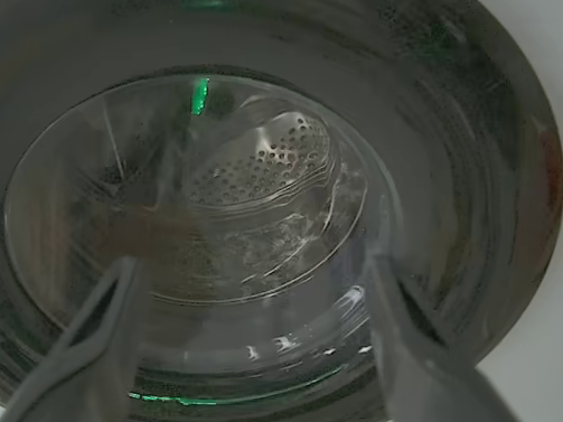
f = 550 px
The range from the camera to the spot at pixel (329, 412) is 524 millimeters.
The range from the camera to the spot at pixel (168, 349) is 534 millimeters.
The range from the camera to the spot at pixel (180, 308) is 526 millimeters.
The range from the camera to the spot at pixel (25, 316) is 442 millimeters.
The range from the camera to the spot at pixel (279, 381) is 528 millimeters.
